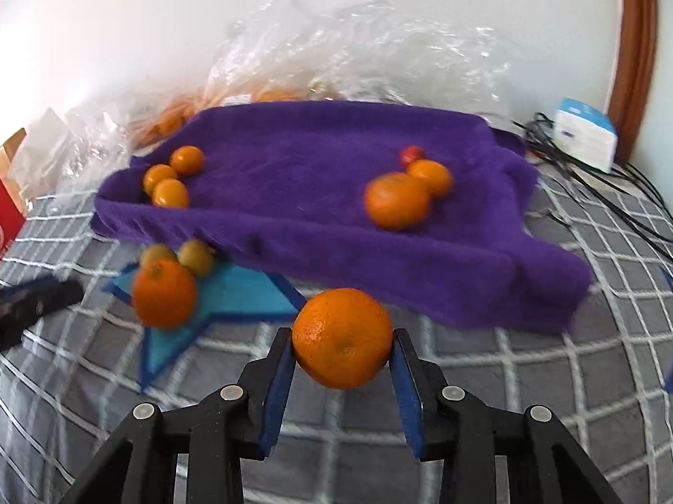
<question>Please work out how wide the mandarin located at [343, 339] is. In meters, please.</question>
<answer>Best guess: 0.037m.</answer>
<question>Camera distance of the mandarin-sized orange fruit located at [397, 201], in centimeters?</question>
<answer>Roughly 17.7cm from the viewpoint.</answer>
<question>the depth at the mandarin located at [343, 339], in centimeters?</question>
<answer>Maybe 10.1cm.</answer>
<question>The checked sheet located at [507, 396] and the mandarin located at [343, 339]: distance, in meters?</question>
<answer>About 0.089m.</answer>
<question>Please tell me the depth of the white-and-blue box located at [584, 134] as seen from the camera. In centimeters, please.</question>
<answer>25.1cm, roughly.</answer>
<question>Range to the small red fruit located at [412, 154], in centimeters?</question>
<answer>I'd estimate 22.8cm.</answer>
